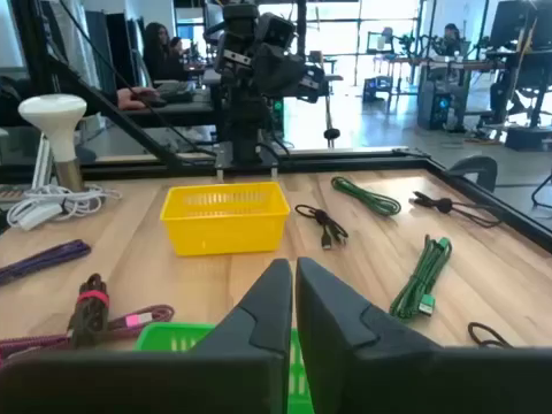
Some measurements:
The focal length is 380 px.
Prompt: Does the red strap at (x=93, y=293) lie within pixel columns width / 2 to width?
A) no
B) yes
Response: A) no

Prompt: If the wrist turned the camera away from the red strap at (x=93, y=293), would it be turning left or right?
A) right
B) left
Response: A) right

